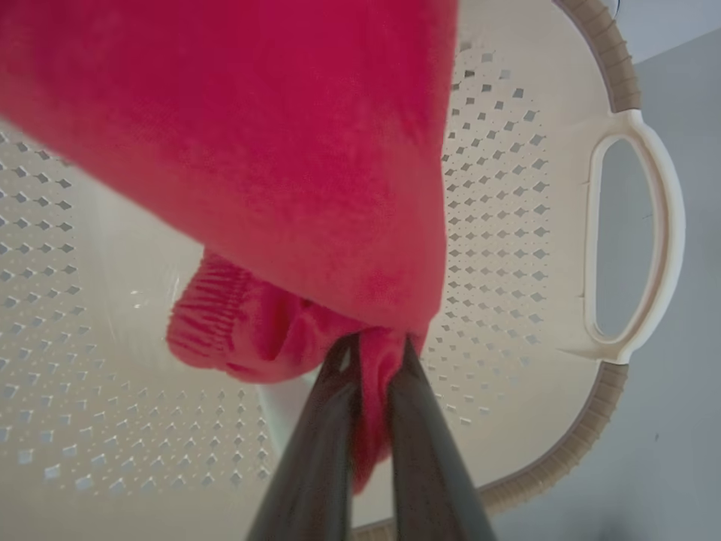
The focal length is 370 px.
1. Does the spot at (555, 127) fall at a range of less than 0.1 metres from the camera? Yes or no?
No.
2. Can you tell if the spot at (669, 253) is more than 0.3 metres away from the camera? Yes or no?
No.
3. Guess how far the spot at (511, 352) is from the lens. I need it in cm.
17.7 centimetres.
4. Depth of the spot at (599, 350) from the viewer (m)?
0.143 metres.
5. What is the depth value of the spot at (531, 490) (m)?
0.134 metres.
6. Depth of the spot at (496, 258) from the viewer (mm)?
192 millimetres.
